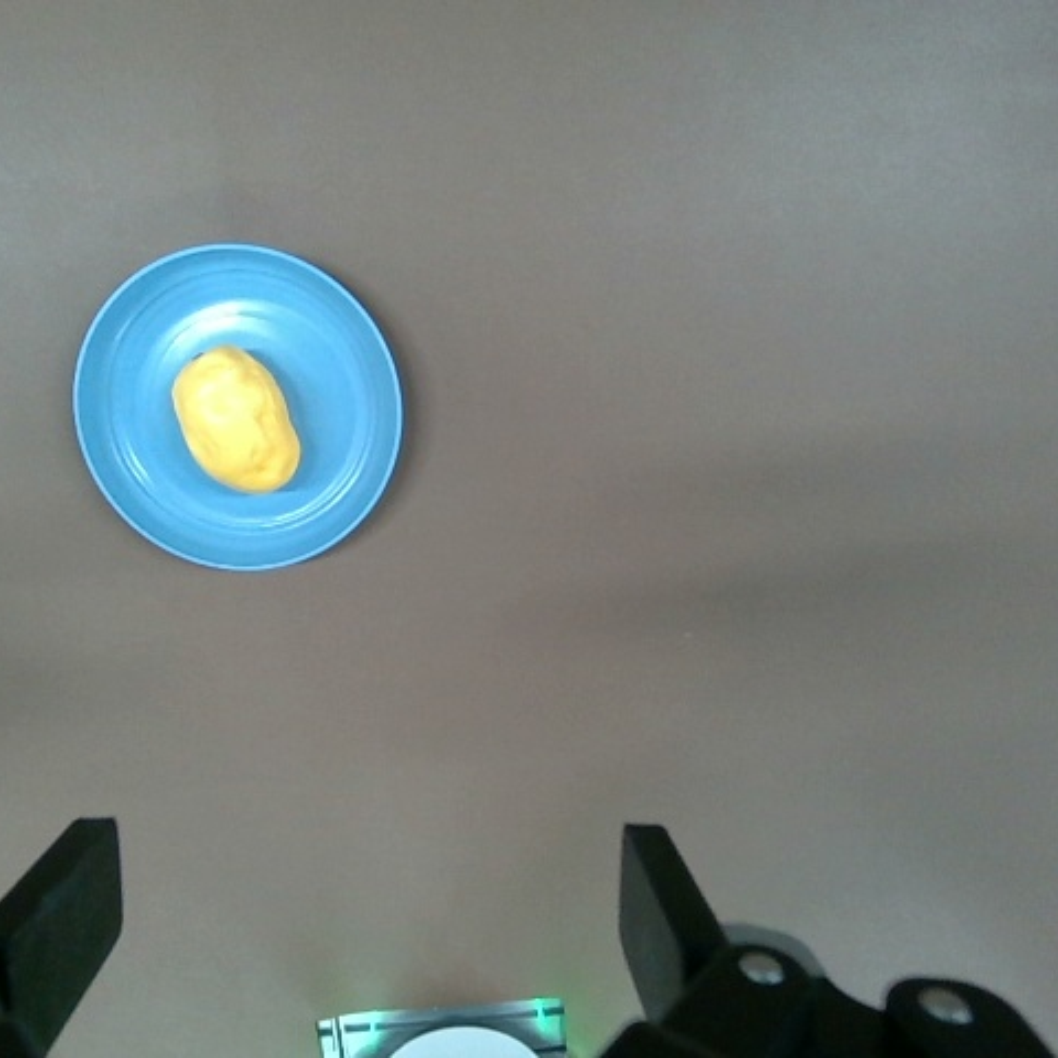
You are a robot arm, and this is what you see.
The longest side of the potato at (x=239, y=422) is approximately 3 inches.
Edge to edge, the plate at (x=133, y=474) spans 8 inches.
